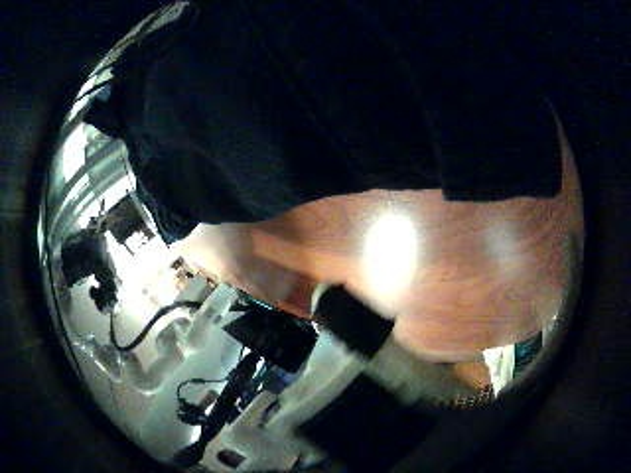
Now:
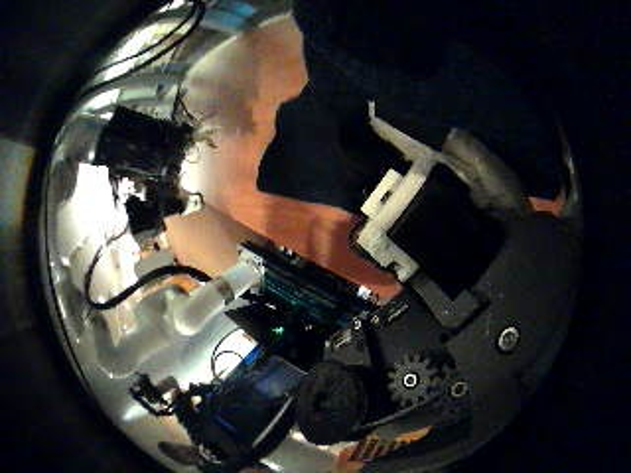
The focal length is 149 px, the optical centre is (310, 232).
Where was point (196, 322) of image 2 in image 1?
[199, 342]
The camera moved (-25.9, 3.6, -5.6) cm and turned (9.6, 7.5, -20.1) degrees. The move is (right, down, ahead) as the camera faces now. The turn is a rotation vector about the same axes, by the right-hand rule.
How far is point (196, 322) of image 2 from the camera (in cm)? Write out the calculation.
Match in image 1: (199, 342)
Lens distortion: too large to triangulate
Depth ≈ 29.6 cm
